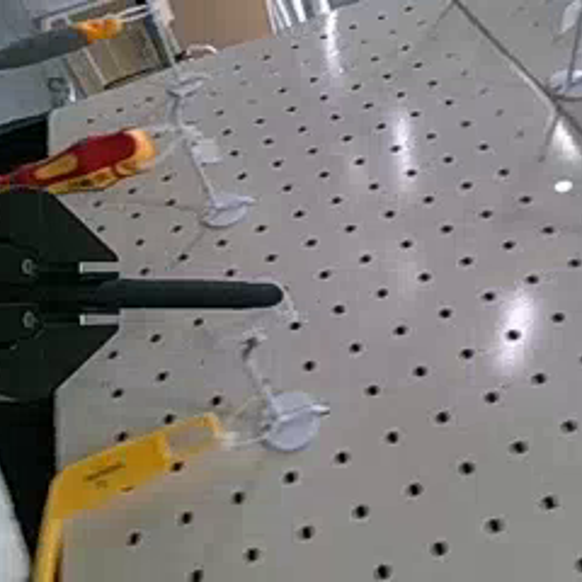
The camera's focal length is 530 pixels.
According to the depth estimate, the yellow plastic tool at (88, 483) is 26.9 cm from the camera.
